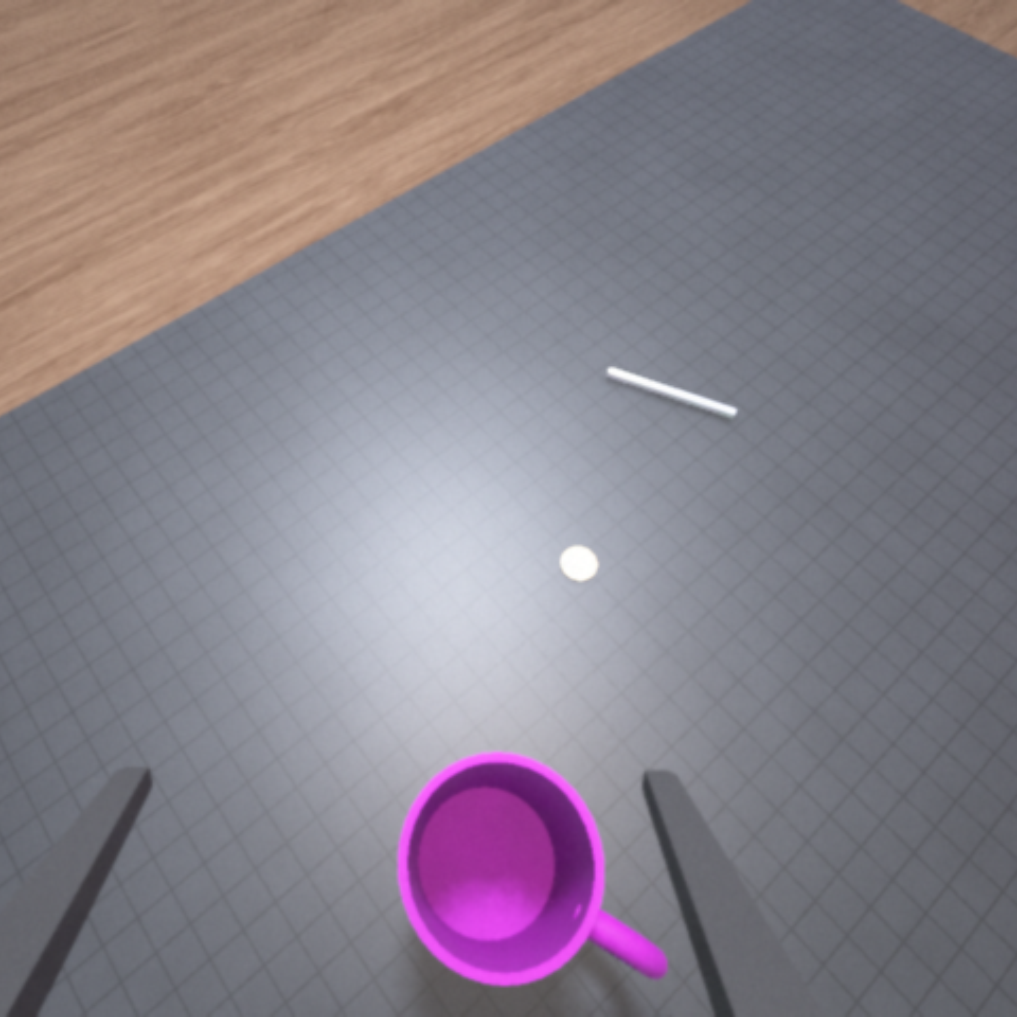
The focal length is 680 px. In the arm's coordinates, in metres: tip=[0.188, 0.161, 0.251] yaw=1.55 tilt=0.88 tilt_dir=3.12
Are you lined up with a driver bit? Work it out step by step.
Driver bit: at (672, 395)
Going straight down, the gripper lands at: (427, 825)
Gap right in the image ≈ 0.152 m
Gap up in the image ≈ 0.249 m
Image right, in the arm's axes = (cos(yaw), sin(yaw)) = (cos(1.55), sin(1.55)) = (0.021, 1.000)
Image up, in the arm's axes = (-sin(yaw), cos(yaw)) = (-1.000, 0.021)
Move = gap right × image right + gap up × image up = 0.152 × (0.021, 1.000) + 0.249 × (-1.000, 0.021) = (-0.246, 0.157) m
Goal = tip + move = (0.188, 0.161) + (-0.246, 0.157) = (-0.058, 0.318) m
Length of the move = √((-0.246)² + 0.157²) = 0.292 m
Lined up (within 0.02 m)? 0.292 ≥ 0.02, so no
